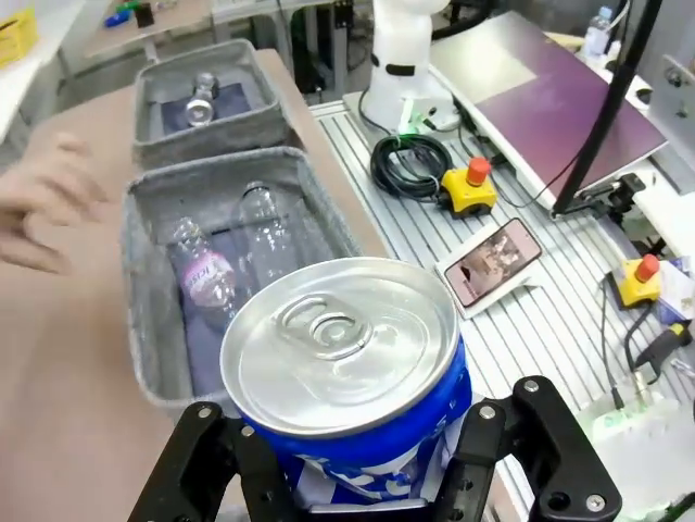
Operator: Give the depth of the surface at x=468, y=497 relative to the camera.
Robot: 7.6 centimeters
Operator: dist the surface at x=72, y=440 to the surface at x=442, y=507?
Robot: 43.5 centimeters
Operator: How far from the surface at x=142, y=94 is the surface at x=506, y=139?
Robot: 71.4 centimeters
Operator: Pick the nearer of the surface at x=142, y=94 and the surface at x=442, y=507.
Robot: the surface at x=442, y=507
